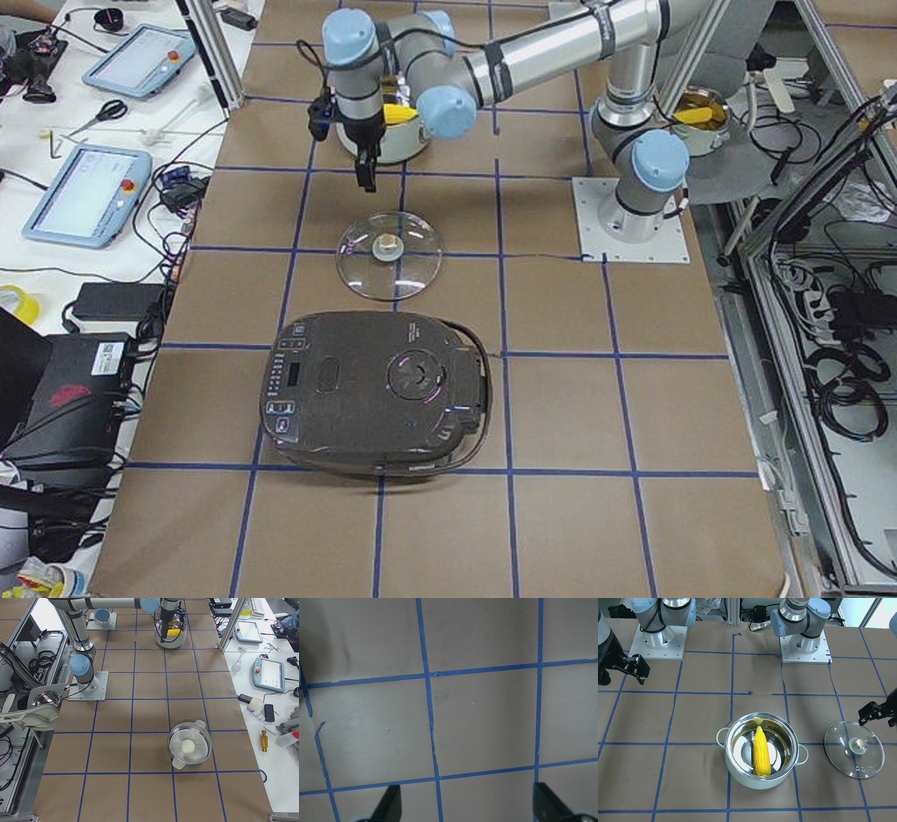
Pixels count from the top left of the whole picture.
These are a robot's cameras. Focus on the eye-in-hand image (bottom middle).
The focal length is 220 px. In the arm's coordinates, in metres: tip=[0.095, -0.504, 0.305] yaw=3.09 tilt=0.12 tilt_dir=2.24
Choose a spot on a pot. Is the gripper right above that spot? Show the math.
Pot: pixel (300, 678)
Where the gripper would land: (444, 709)
Offset right in the picture ~ -0.280 m
Offset up in the picture ~ 0.077 m
Picture right, in the arm's axes = (cos(yaw), sin(yaw)) = (cos(3.09), sin(3.09)) = (-0.999, 0.052)
Picture up, in the arm's axes = (-sin(yaw), cos(yaw)) = (-0.052, -0.999)
Move = offset right * picture right + offset up * picture up = -0.280 * (-0.999, 0.052) + 0.077 * (-0.052, -0.999) = (0.276, -0.091) m
Target = tip + move = (0.095, -0.504) + (0.276, -0.091) = (0.371, -0.595) m
Distance to move = sqrt(0.276**2 + (-0.091)**2) = 0.291 m
Lined up (within 0.02 m)? 0.291 >= 0.02, so no
